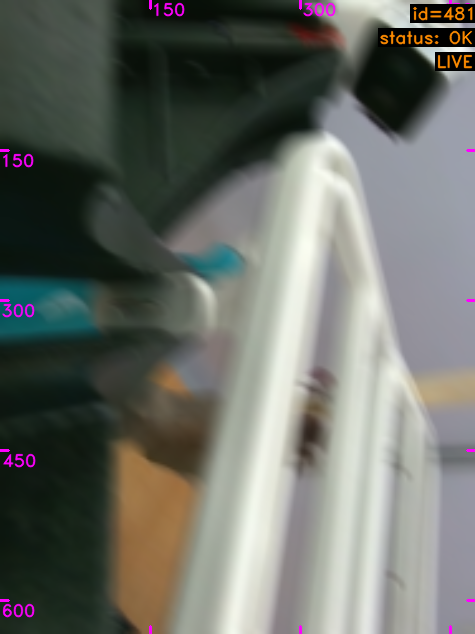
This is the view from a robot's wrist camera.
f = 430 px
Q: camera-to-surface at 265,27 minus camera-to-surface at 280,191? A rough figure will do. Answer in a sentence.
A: I'd say 4cm.
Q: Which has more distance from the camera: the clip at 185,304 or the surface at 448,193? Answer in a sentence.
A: The surface at 448,193 is farther.
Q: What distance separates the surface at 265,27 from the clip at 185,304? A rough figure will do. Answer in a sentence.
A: It's about 12cm.
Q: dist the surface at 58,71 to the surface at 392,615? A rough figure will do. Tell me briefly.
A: approx 32cm
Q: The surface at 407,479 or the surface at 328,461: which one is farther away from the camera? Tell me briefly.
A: the surface at 407,479
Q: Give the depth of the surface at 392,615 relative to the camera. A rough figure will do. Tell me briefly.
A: Looks like 26cm.
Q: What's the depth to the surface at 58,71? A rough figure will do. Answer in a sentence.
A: It's 3cm away.
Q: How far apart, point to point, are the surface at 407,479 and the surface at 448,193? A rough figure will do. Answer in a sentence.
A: It's about 40cm.
